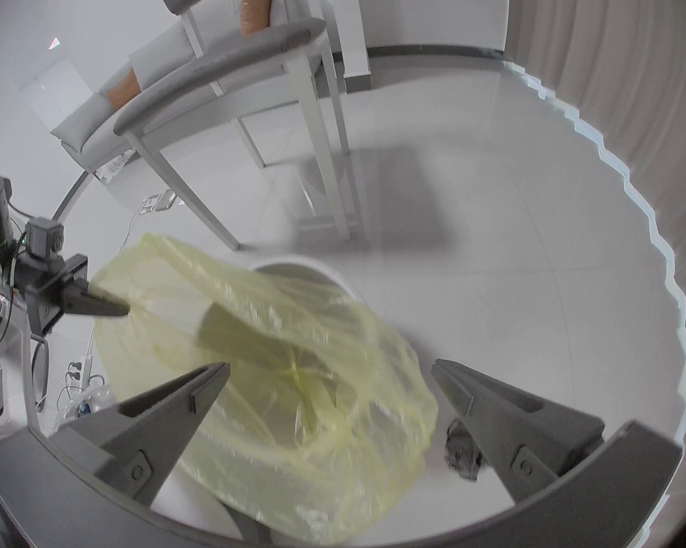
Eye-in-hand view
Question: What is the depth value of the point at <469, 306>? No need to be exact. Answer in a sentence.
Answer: The depth of the point at <469, 306> is 43 cm.

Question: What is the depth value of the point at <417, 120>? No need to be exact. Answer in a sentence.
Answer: The depth of the point at <417, 120> is 74 cm.

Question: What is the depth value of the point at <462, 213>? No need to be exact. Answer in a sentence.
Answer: The depth of the point at <462, 213> is 53 cm.

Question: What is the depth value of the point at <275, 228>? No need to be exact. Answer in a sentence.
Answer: The depth of the point at <275, 228> is 61 cm.

